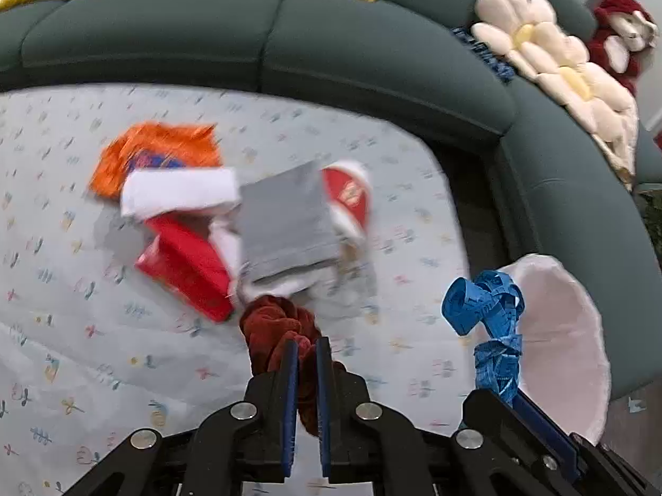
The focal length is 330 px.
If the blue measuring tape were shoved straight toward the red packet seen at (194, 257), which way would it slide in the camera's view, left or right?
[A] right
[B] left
[B] left
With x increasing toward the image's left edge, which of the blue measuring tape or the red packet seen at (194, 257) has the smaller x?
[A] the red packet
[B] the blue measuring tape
[B] the blue measuring tape
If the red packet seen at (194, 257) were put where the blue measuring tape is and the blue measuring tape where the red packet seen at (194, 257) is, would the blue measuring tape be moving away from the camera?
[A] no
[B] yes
[B] yes
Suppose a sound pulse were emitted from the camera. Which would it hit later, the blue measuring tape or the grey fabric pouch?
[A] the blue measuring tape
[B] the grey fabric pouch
[B] the grey fabric pouch
